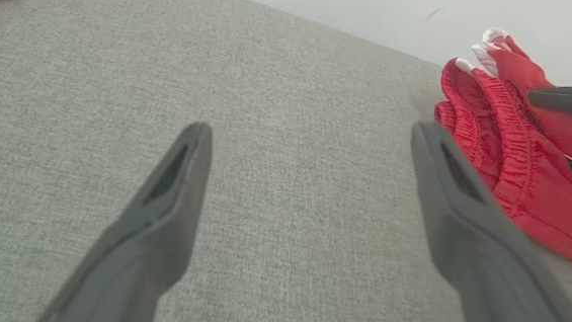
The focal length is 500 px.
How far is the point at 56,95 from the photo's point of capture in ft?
0.82

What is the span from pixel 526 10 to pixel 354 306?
0.55 meters

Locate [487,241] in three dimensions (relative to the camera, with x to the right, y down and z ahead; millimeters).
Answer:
(31, 12, 76)

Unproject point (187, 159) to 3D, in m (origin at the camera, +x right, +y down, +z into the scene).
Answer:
(-0.019, 0.000, 0.098)

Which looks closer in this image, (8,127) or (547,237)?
(8,127)

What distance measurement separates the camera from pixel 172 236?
8.6 centimetres

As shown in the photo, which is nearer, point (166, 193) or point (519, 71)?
point (166, 193)

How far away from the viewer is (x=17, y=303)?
17.8 centimetres

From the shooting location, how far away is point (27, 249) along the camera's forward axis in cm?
19.2

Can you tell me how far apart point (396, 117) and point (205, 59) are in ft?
0.46

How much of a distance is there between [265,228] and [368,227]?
5.6cm

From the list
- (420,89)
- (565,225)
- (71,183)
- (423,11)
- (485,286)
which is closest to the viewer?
(485,286)

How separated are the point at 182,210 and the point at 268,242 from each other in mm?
144

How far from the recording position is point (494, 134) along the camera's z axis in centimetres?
30.6

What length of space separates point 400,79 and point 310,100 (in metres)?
0.12

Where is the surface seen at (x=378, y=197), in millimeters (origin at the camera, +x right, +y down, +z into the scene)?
(51, 20, 275)

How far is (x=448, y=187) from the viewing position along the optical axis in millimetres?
86

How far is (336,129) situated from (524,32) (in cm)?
45.5

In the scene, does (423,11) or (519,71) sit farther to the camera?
(423,11)

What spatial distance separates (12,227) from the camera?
19.5 centimetres

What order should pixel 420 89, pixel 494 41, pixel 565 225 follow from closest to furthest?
pixel 565 225 → pixel 494 41 → pixel 420 89

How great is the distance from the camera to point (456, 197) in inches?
3.30

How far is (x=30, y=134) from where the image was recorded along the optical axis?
228 millimetres
